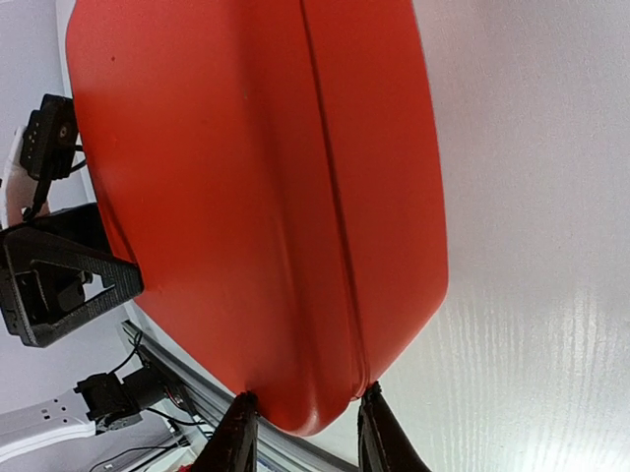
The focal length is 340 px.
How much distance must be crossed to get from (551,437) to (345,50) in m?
0.15

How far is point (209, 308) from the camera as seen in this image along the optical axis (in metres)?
0.10

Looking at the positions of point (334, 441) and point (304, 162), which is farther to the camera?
point (334, 441)

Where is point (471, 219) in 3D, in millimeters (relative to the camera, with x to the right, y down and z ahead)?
(48, -5, 93)

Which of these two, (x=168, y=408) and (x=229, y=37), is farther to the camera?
(x=168, y=408)

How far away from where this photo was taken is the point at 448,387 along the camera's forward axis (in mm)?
119

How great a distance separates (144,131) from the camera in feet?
0.29

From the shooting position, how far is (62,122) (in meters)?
0.17

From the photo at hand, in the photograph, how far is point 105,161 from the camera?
13.2cm

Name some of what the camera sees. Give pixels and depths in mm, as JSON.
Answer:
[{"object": "orange box", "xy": [257, 197], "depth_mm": 62}]

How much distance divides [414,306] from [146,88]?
0.10m

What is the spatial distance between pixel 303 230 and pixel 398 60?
51mm

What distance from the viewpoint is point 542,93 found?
65 millimetres

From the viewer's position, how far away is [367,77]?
69mm

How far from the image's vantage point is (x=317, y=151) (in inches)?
2.50

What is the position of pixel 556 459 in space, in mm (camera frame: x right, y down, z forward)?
(101, 91, 90)

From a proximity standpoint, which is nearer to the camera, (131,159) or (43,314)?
(131,159)

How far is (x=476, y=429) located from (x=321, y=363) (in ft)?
0.32
